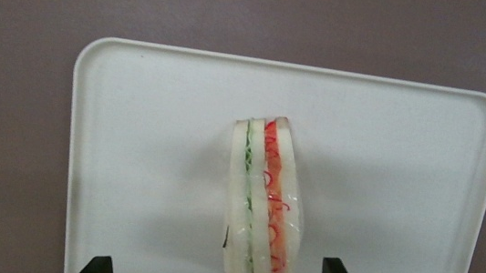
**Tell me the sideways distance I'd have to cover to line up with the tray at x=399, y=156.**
right 15.3 centimeters

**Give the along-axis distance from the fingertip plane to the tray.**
approx. 16.4 centimeters

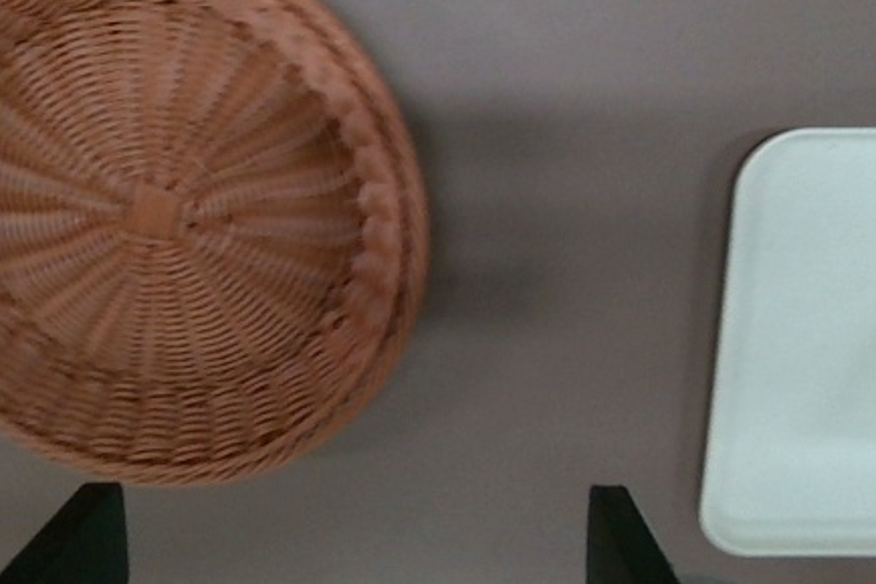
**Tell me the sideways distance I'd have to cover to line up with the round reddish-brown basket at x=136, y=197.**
left 14.4 centimeters

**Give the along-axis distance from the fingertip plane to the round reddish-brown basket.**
approx. 27.8 centimeters

